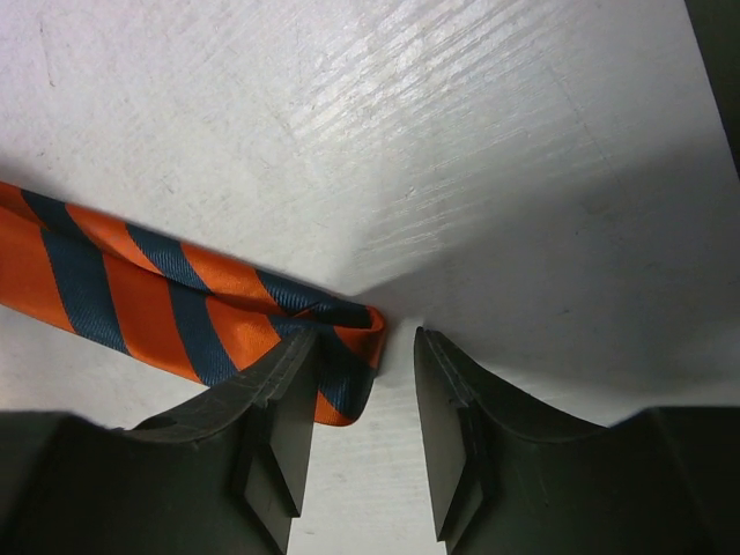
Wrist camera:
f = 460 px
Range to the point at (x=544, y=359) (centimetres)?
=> The point at (x=544, y=359) sits about 13.8 centimetres away.
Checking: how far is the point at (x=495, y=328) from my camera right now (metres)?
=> I'd estimate 0.139 metres.
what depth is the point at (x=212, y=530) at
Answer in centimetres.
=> Around 6.0 centimetres.
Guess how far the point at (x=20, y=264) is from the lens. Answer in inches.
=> Depth: 7.6 inches.
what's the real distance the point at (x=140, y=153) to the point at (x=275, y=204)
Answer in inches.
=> 2.3 inches
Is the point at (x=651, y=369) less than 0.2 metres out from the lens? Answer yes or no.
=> Yes.
